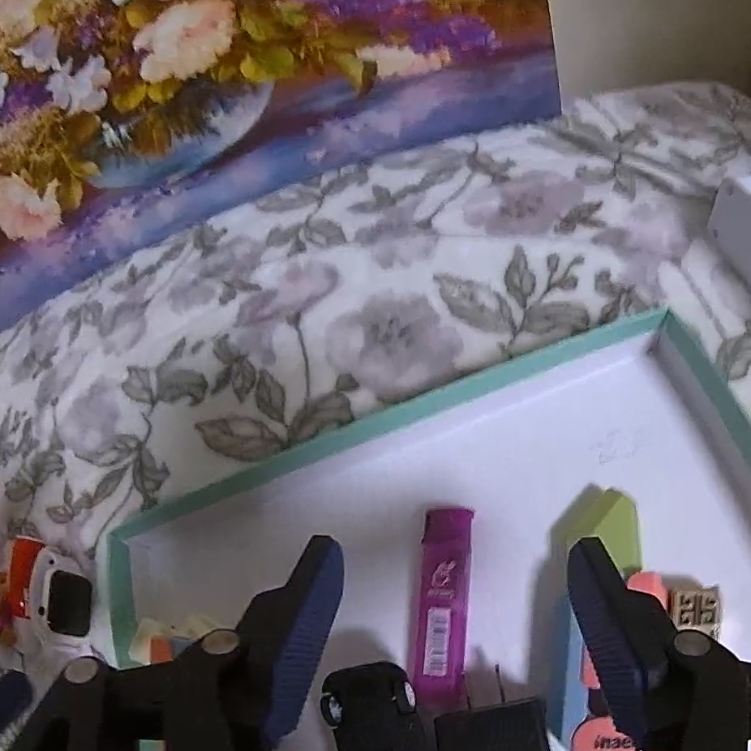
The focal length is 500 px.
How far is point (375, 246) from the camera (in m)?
0.287
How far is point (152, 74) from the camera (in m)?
0.235
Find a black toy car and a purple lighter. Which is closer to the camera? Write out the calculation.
Black toy car: pixel (366, 705), depth ≈ 15.5 cm
Purple lighter: pixel (448, 544), depth ≈ 19.2 cm
Depths: 15.5 < 19.2
Closer to the camera: black toy car
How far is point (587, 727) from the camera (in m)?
0.144
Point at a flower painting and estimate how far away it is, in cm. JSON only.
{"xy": [92, 116], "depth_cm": 24.3}
